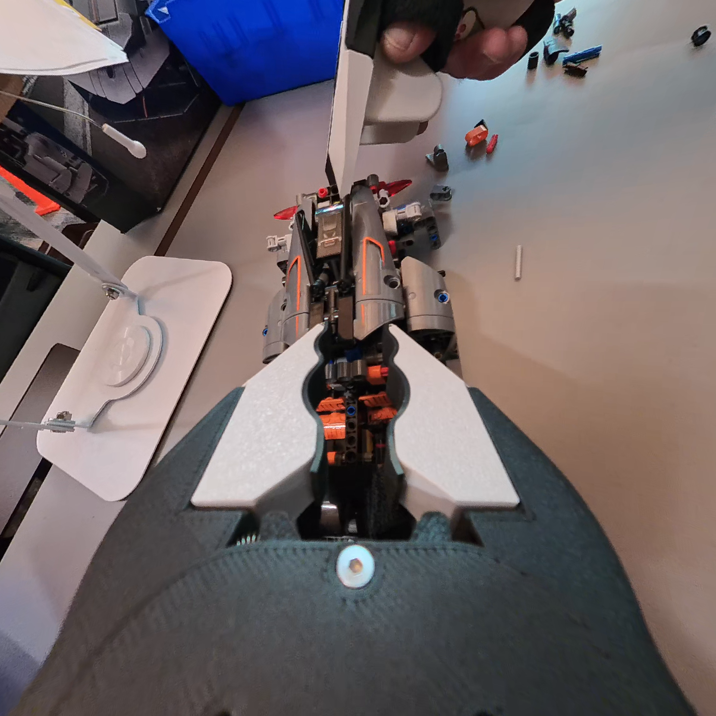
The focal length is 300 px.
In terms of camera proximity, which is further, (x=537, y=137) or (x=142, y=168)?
(x=142, y=168)

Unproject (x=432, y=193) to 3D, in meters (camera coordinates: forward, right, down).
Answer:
(0.228, 0.057, -0.125)

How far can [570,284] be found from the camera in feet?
0.59

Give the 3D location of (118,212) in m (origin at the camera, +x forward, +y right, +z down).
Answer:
(0.361, -0.288, -0.175)

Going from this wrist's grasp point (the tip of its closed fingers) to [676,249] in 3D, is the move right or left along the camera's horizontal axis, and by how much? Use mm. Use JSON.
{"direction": "right", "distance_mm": 176}

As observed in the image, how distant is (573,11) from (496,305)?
0.26 meters

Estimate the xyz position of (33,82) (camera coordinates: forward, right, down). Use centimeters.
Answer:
(26.4, -28.5, -24.2)

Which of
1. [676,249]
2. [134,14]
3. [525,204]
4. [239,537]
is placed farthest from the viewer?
[134,14]

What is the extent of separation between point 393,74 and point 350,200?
64mm

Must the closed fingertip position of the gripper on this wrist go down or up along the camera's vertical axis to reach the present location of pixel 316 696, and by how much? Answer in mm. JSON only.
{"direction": "down", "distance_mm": 58}

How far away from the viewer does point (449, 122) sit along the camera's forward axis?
10.09 inches

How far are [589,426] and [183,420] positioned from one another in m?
0.28

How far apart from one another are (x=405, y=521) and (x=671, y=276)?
0.630 feet

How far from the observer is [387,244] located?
0.17 metres

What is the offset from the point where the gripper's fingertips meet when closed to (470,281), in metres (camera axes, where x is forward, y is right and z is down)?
(0.050, 0.076, -0.036)

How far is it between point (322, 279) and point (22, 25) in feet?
0.83

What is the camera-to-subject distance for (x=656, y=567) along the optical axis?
5.07 inches

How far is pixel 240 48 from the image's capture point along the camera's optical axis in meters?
0.33

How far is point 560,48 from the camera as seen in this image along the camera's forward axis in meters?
0.24

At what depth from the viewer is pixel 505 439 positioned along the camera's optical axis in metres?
0.08

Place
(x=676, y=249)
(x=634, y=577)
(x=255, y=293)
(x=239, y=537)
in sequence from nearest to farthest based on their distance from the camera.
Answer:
(x=239, y=537) → (x=634, y=577) → (x=676, y=249) → (x=255, y=293)

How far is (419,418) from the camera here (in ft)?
0.27

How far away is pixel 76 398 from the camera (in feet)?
0.97

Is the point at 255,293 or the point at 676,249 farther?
the point at 255,293

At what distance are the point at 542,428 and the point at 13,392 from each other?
53.4 cm

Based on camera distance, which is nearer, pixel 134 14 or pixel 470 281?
pixel 470 281

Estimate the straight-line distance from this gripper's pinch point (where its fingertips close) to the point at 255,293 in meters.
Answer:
0.15
